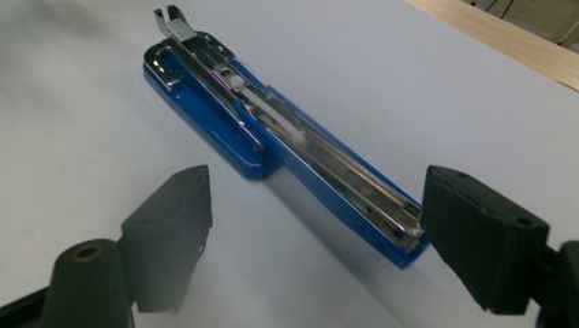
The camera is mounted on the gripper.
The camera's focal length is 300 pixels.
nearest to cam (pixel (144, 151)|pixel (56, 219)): pixel (56, 219)
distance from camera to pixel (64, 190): 16.1 centimetres
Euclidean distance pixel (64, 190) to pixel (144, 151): 4.5 centimetres
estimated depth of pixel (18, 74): 21.3 centimetres
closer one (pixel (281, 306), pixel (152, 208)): pixel (152, 208)
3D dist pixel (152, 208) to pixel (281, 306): 8.6 centimetres
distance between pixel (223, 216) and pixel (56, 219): 8.5 centimetres
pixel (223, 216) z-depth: 15.6 centimetres
